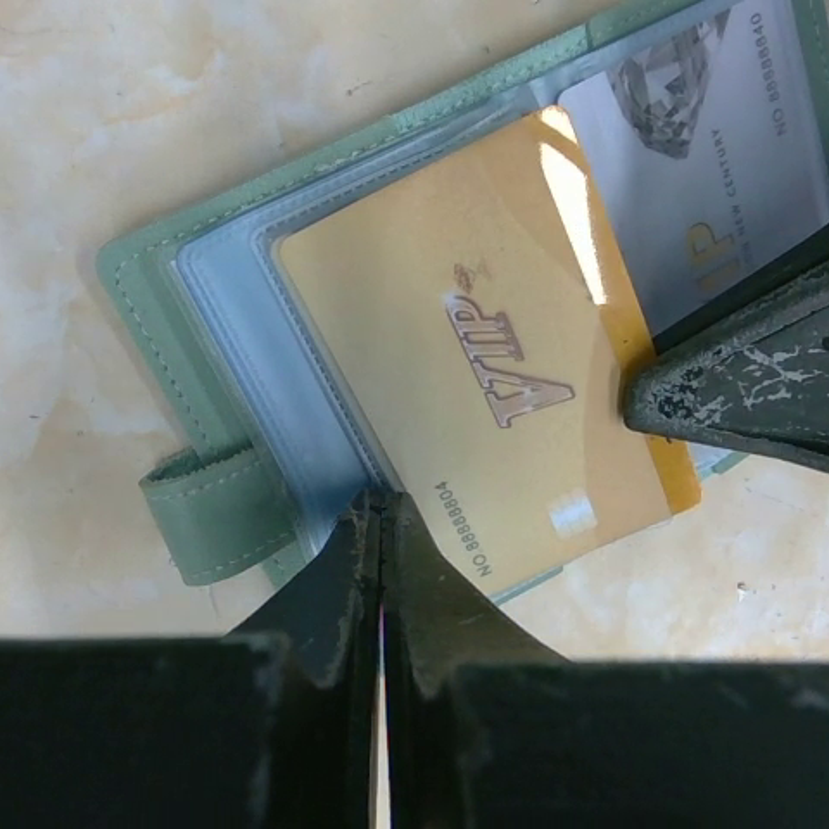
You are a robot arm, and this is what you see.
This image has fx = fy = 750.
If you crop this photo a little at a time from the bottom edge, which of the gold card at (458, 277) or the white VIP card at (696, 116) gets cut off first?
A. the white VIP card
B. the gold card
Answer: B. the gold card
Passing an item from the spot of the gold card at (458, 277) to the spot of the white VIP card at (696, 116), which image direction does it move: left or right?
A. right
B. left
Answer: A. right
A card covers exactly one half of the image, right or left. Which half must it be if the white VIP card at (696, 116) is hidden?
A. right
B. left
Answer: A. right
